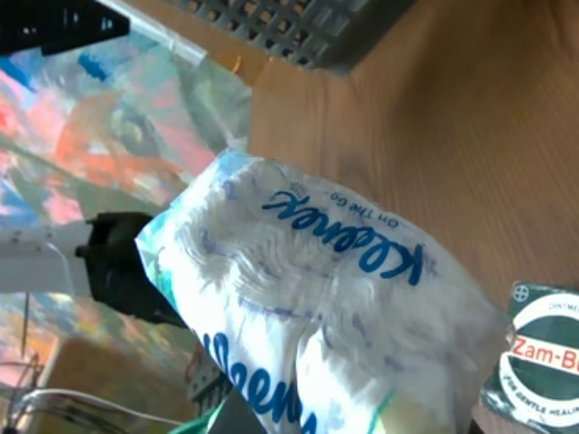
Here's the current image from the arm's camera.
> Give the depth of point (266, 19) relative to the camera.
549 millimetres
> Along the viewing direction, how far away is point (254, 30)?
559 millimetres
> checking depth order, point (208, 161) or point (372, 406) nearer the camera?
point (372, 406)
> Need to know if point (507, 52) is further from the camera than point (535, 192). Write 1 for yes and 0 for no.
1
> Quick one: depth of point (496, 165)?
321 millimetres
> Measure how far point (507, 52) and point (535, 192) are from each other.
131 millimetres
